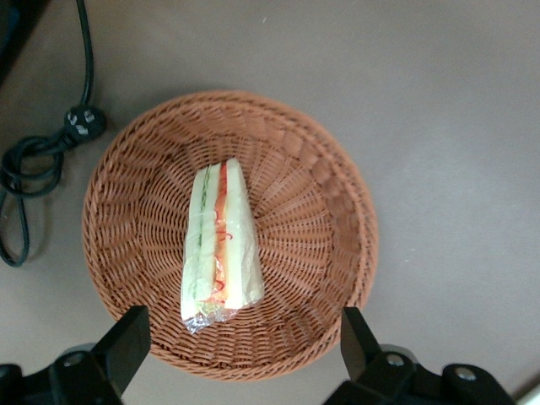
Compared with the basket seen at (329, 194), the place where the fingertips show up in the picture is lower.
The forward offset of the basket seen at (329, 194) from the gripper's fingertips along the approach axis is 175 mm.
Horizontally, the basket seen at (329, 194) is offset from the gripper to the right.
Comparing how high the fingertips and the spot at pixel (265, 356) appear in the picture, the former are higher.
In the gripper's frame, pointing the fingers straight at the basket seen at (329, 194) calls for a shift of 71 mm to the right and 36 mm up.
